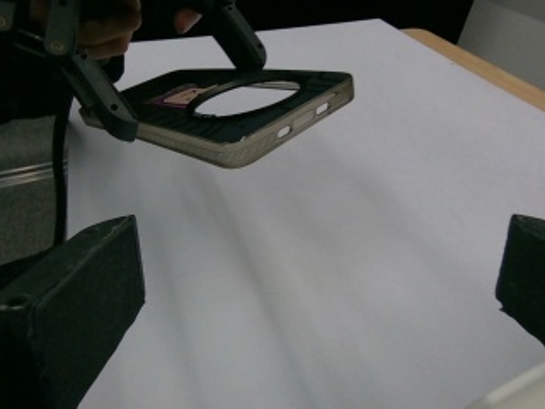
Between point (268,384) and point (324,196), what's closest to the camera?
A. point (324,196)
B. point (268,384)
B.
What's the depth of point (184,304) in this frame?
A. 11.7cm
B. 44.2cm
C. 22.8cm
C.
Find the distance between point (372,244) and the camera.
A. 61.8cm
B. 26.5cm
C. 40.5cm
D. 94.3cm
B.
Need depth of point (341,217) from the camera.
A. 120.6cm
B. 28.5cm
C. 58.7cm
B.
